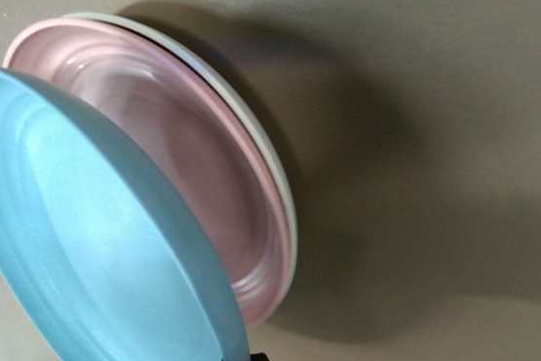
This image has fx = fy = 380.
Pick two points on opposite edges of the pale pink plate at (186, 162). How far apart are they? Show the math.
Actual size ≈ 15.4 cm
Opposite edges: (62, 17), (296, 266)
Apparent size = √((296 - 62)² + (266 - 17)²) = 342 px
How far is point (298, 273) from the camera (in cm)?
24.3
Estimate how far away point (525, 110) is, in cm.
13.7
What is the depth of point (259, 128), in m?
0.16
